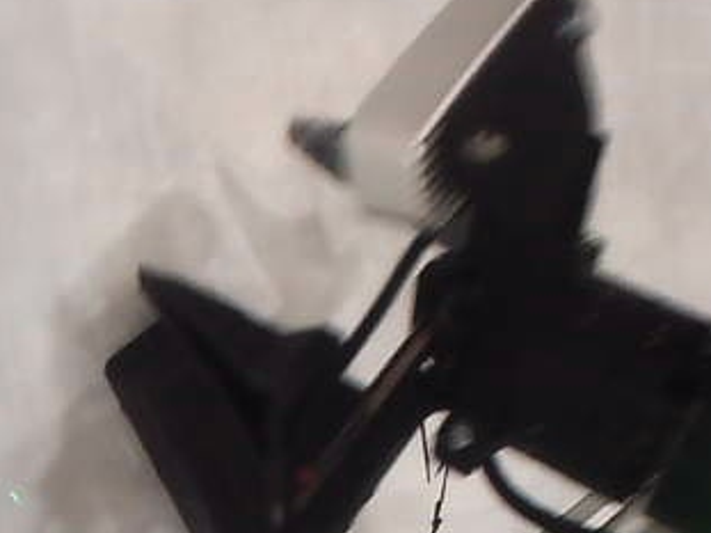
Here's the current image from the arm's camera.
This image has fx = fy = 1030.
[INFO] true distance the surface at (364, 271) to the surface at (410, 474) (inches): 4.5
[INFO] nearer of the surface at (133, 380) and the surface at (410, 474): surface at (133, 380)
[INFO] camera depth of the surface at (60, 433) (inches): 14.1
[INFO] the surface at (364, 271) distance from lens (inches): 17.4
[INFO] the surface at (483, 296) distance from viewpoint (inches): 10.7
